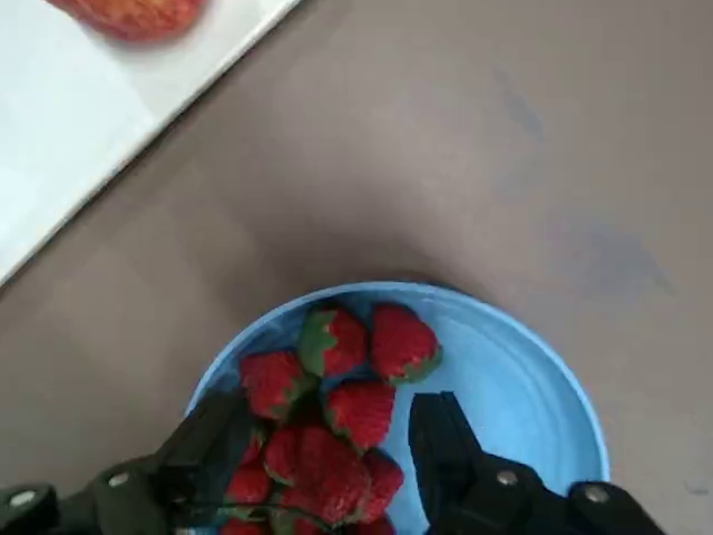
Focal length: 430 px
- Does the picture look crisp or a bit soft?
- A bit soft and blurry
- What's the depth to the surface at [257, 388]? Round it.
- 0.19 meters
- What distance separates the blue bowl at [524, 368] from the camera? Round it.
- 0.20 meters
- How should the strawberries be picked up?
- Gently, with a light grip
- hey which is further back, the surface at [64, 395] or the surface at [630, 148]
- the surface at [64, 395]
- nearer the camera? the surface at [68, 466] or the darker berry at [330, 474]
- the darker berry at [330, 474]
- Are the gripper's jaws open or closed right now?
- Open
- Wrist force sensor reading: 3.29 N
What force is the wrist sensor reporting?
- The wrist sensor is reporting a force of 3.29 N.
